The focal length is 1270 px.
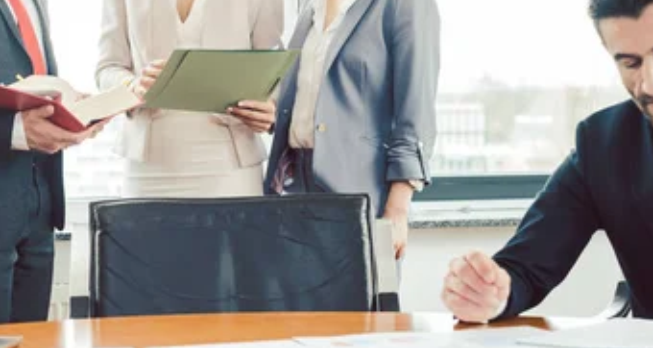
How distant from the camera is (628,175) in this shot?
7.37ft

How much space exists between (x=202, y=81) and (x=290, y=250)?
68cm

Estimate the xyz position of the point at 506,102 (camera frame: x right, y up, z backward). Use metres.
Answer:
(0.62, 0.25, -4.46)

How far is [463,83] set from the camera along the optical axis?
4429mm

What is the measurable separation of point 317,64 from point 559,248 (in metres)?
1.07

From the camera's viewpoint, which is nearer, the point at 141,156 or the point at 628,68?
the point at 628,68

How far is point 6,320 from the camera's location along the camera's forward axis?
8.87 feet

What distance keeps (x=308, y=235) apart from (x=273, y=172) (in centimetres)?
97

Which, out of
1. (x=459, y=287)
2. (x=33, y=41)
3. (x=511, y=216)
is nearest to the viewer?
(x=459, y=287)

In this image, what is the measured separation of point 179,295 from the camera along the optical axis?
2.19 metres

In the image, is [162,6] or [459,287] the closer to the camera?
[459,287]

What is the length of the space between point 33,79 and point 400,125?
0.95m

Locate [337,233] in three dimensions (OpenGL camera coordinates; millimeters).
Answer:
(18, -106, -2270)

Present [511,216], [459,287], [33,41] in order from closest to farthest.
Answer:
[459,287]
[33,41]
[511,216]

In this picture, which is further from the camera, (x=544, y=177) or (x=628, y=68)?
(x=544, y=177)

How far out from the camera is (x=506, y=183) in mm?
4455

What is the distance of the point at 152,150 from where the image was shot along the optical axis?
309 cm

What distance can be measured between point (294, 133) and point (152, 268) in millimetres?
1032

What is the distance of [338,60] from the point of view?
3.12 metres

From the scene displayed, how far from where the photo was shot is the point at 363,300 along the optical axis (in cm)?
226

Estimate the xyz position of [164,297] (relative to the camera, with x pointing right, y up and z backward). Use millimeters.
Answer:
(-279, -211, -2180)

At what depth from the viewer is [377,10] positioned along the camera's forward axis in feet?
10.3

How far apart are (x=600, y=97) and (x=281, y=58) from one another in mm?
2011
